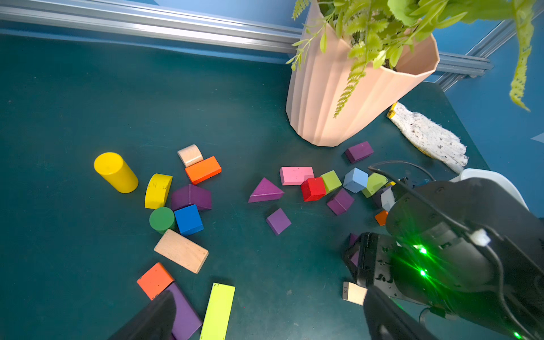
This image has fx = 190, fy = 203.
Considering only the vertical axis of the image, is the purple brick at (359, 151) down or up from the flowerpot? -> Down
gripper close to the purple brick at (359, 151): should it move right or left to line up? -> Right
The flowerpot fixed: must the gripper move left to align with it? True or false? -> False
Advancing 20 inches: do the gripper fingertips stop short of the purple brick at (359, 151)? True or false? -> False
